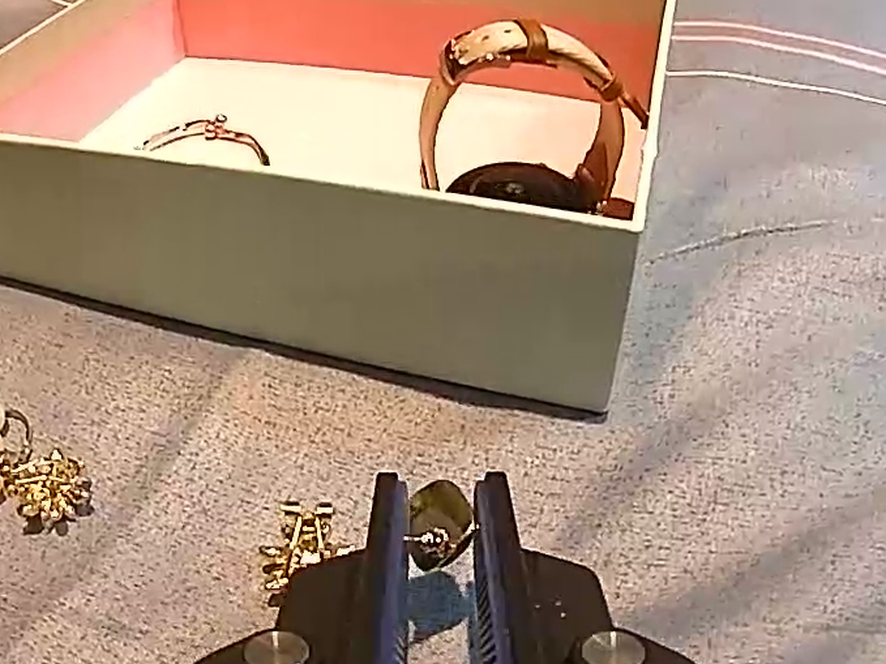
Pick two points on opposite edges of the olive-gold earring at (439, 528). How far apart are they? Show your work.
Real span ~ 1.4 cm
Edge pixels: (436, 567), (443, 479)
Apparent span = sqrt((443 - 436)**2 + (567 - 479)**2) = 88 px
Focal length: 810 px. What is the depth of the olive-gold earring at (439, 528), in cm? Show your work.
Depth = focal length * real span / apparent span = 810 * 1.4 / 88 = 12.9 cm
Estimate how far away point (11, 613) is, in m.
0.133
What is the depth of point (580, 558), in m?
0.141
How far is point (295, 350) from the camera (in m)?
0.190
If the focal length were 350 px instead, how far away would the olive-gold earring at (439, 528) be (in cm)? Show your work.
Depth = focal length * real span / apparent span = 350 * 1.4 / 88 = 5.6 cm
